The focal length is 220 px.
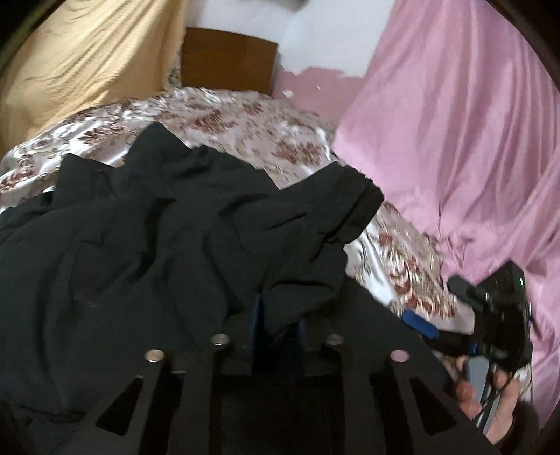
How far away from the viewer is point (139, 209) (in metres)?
0.184

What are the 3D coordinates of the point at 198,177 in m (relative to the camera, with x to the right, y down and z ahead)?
(-0.099, -0.083, 0.252)

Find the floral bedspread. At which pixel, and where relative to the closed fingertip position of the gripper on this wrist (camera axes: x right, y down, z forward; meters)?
(266, 137), offset (-0.031, -0.358, 0.472)

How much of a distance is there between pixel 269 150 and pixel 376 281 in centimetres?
42.5

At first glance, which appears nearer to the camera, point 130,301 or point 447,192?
point 130,301

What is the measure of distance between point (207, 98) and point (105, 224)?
1.064m

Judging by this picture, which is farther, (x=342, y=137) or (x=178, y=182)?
(x=342, y=137)

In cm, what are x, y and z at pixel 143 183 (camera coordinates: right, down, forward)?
(-15.5, -7.0, 21.1)

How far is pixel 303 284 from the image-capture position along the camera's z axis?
13.0 centimetres

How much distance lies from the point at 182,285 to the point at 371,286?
0.765 ft

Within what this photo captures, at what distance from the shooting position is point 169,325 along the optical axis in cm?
12.6

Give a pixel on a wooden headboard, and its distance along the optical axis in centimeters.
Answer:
(228, 63), 107.7 centimeters

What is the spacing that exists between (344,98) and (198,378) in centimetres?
123.4

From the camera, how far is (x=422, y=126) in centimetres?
52.5

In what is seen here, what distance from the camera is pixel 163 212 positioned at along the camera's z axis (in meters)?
0.200

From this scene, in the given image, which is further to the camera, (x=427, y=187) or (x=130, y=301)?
(x=427, y=187)

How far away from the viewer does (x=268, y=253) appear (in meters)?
0.160

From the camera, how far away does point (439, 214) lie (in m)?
0.511

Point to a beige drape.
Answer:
[84, 60]

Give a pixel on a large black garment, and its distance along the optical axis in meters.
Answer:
(147, 224), 0.181 meters

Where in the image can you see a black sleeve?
(326, 217)

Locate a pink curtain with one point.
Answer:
[455, 123]

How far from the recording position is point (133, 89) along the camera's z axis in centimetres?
70.7
